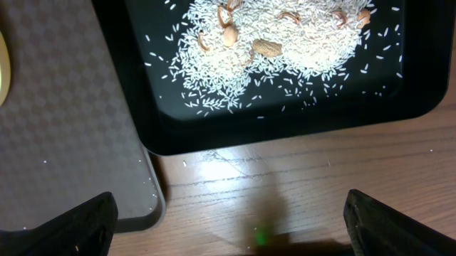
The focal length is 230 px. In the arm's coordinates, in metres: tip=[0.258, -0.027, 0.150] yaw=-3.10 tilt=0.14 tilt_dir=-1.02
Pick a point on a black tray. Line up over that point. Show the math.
Black tray: pixel (176, 131)
Spot straight below the gripper: (236, 113)
Gap right in the picture ~ -0.067 m
Gap up in the picture ~ -0.023 m
Picture right, in the arm's axes = (cos(yaw), sin(yaw)) = (cos(-3.10), sin(-3.10)) = (-0.999, -0.042)
Picture up, in the arm's axes = (-sin(yaw), cos(yaw)) = (0.042, -0.999)
Move = gap right * picture right + gap up * picture up = -0.067 * (-0.999, -0.042) + (-0.023) * (0.042, -0.999) = (0.066, 0.026) m
Goal = tip + move = (0.258, -0.027) + (0.066, 0.026) = (0.324, -0.001) m
Length of the move = sqrt(0.066**2 + 0.026**2) = 0.071 m
Lined up before the move (within 0.02 m)? 0.071 >= 0.02, so no
